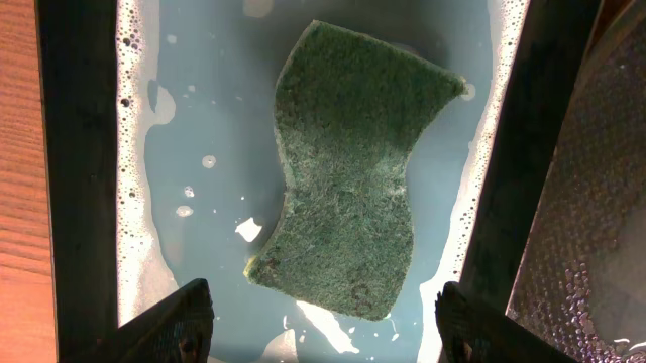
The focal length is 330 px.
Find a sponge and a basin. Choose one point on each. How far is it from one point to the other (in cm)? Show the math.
Sponge: pixel (348, 172), depth ≈ 13.6 cm
Basin: pixel (76, 182), depth ≈ 12.8 cm
Offset across the image ≈ 10.8 cm
Depth offset = 13.6 - 12.8 = 0.8 cm
Straight-line distance = √(offset across the image² + depth offset²) = √(10.8² + 0.8²) = 10.8 cm
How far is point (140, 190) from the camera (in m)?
0.155
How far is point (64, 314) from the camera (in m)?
0.131
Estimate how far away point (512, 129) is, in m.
0.146
